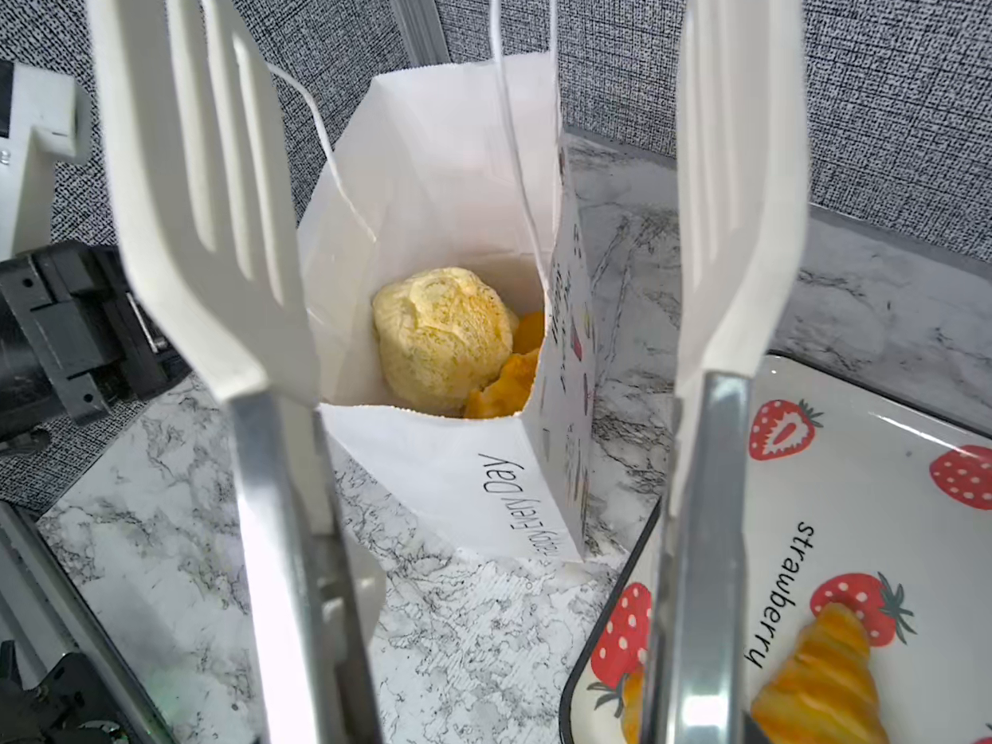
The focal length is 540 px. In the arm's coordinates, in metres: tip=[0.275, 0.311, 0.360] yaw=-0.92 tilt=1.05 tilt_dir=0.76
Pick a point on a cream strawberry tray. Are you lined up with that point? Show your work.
Cream strawberry tray: pixel (908, 520)
Going straight down, the gripper lands at: (599, 730)
Gap right in the image ≈ 0.245 m
Gap up in the image ≈ 0.124 m
Image right, in the arm's axes = (cos(yaw), sin(yaw)) = (cos(-0.92), sin(-0.92)) = (0.606, -0.796)
Image up, in the arm's axes = (-sin(yaw), cos(yaw)) = (0.796, 0.606)
Move = gap right × image right + gap up × image up = 0.245 × (0.606, -0.796) + 0.124 × (0.796, 0.606) = (0.247, -0.120) m
New position = tip + move = (0.275, 0.311) + (0.247, -0.120) = (0.522, 0.191) m
Distance to move = √(0.247² + (-0.120)²) = 0.275 m
Lined up (within 0.02 m)? 0.275 ≥ 0.02, so no
